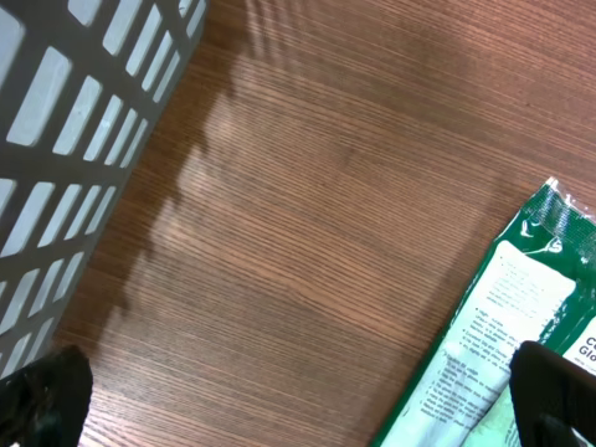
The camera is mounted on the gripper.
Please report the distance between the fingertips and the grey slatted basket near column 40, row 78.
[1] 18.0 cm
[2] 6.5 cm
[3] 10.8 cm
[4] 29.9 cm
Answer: 3
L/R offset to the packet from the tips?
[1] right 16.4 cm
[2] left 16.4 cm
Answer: 1
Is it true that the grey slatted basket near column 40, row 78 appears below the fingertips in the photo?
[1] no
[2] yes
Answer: 1
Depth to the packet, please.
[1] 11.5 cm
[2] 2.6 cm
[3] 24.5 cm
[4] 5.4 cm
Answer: 3
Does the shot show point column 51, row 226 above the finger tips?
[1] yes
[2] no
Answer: 1
